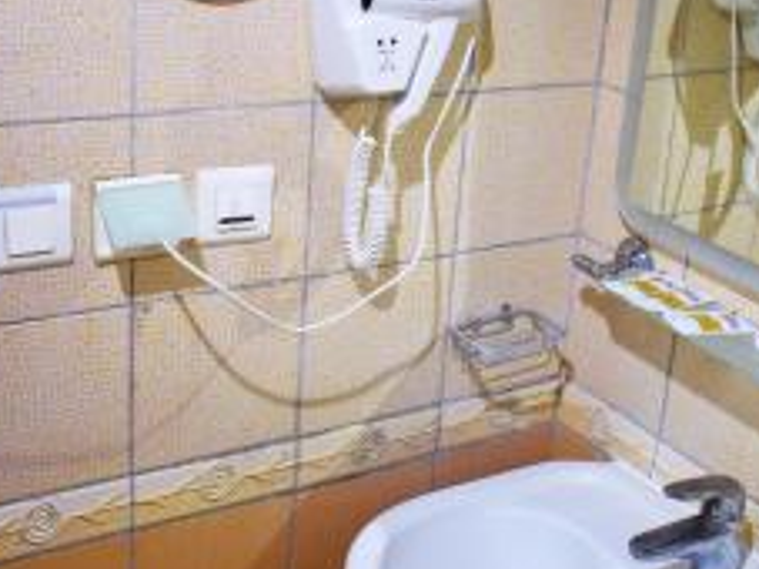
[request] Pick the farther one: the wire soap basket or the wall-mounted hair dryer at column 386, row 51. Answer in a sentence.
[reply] Seen from the camera, of the wire soap basket and the wall-mounted hair dryer at column 386, row 51 the further one is the wire soap basket.
